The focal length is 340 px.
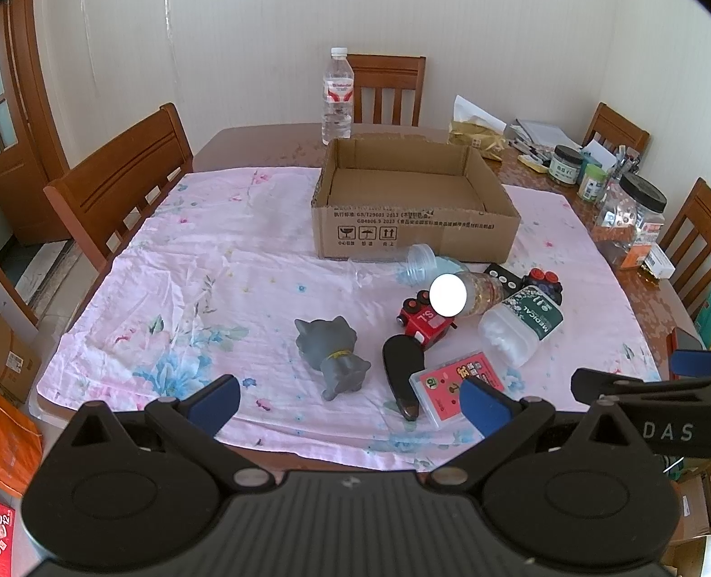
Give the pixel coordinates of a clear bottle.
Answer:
[417,266]

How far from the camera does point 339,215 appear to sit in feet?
1.209

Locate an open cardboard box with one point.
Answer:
[412, 221]

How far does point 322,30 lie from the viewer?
1079 millimetres

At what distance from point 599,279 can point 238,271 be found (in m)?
0.511

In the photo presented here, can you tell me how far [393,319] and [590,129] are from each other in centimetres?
162.1

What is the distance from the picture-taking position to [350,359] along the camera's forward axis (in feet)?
0.885

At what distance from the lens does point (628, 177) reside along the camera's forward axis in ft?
1.230

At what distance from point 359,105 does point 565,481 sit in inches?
58.04

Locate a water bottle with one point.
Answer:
[338, 103]

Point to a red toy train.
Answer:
[424,323]

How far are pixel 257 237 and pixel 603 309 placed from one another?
0.486 metres

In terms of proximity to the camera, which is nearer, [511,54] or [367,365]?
[367,365]

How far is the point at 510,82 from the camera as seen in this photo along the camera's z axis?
1.199 m

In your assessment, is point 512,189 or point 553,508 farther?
point 512,189

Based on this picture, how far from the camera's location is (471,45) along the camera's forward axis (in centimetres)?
109.7

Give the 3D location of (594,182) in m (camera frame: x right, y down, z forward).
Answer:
(0.503, -0.228, 0.552)

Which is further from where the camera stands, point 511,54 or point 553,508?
point 511,54

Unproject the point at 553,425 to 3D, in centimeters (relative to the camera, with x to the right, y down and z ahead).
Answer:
(5.7, 3.9, 7.8)

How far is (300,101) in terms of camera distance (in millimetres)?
1313

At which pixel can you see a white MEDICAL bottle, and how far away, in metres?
(521, 325), 0.298 metres

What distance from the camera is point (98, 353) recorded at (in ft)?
0.974

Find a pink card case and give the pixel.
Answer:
(453, 384)
